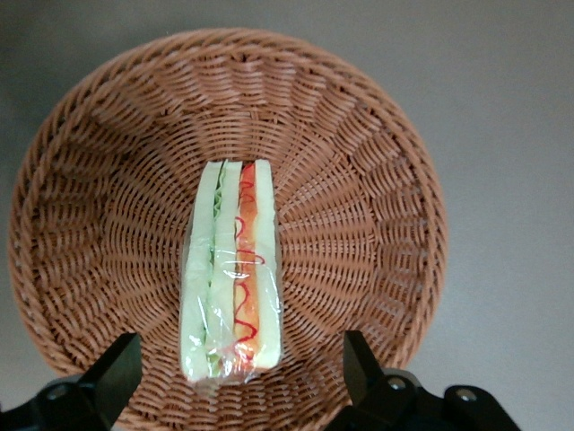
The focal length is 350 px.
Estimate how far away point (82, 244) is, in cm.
25.7
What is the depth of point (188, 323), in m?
0.172
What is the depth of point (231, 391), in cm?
28.3
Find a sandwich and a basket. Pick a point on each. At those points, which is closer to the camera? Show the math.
Sandwich: pixel (231, 270), depth ≈ 19.0 cm
Basket: pixel (368, 171), depth ≈ 26.5 cm
Compare the depths: 19.0 < 26.5
Answer: sandwich
